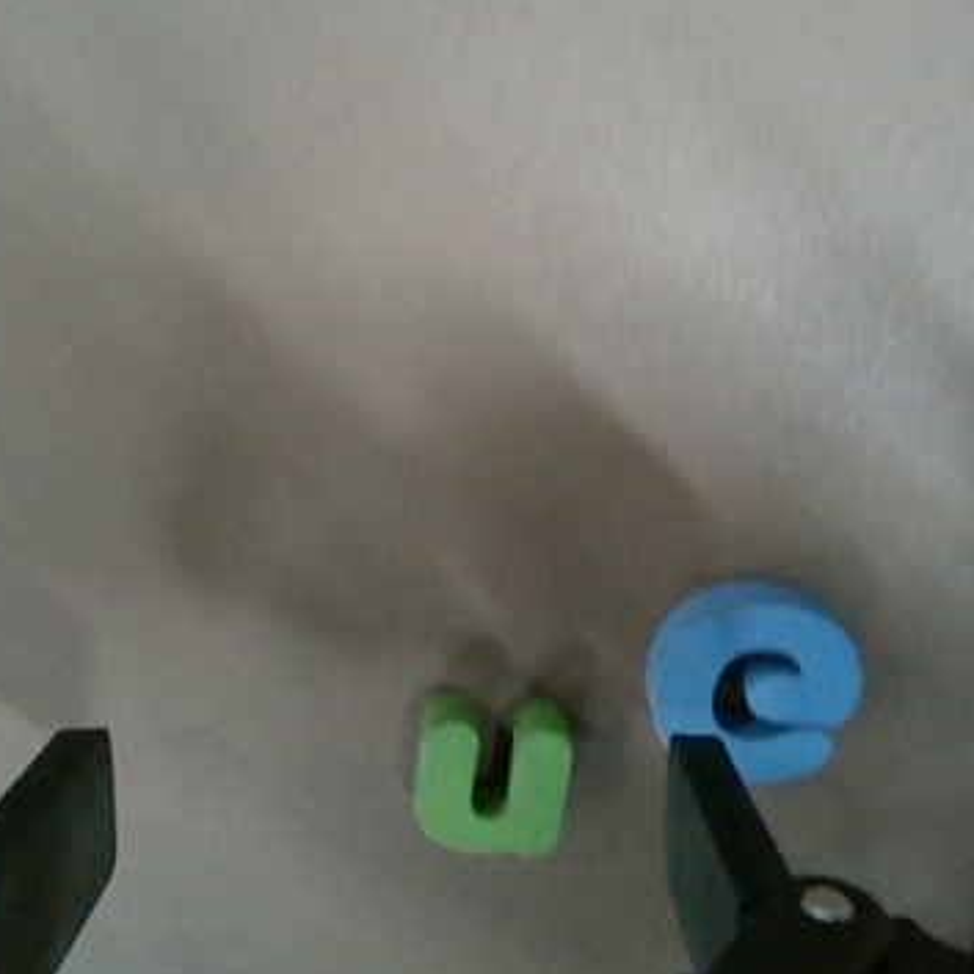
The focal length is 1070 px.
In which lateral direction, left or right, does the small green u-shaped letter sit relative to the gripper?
Right.
